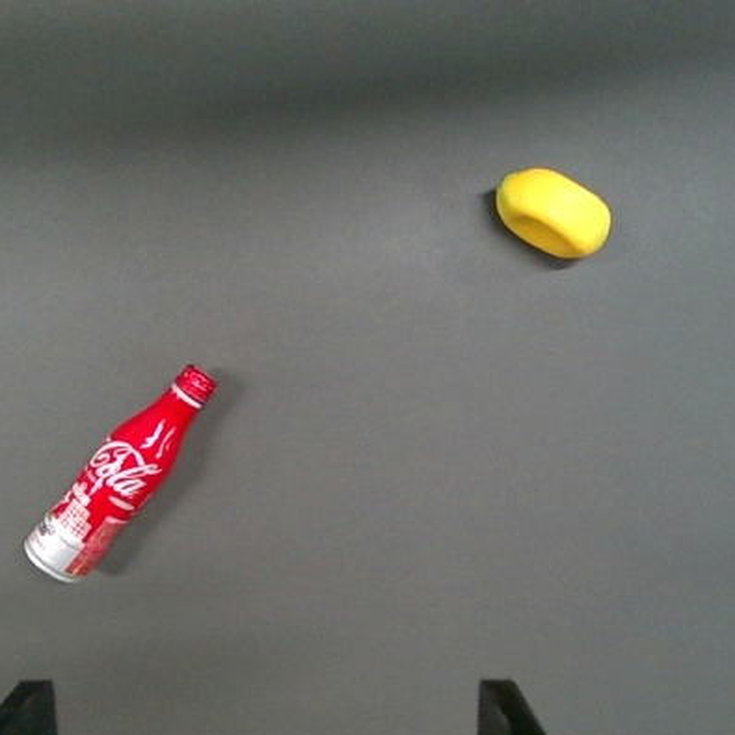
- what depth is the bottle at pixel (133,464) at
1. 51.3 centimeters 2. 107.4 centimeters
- 1
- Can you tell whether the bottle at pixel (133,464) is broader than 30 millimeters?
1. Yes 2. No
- 1
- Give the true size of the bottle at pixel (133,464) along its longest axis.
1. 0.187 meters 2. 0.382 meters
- 1
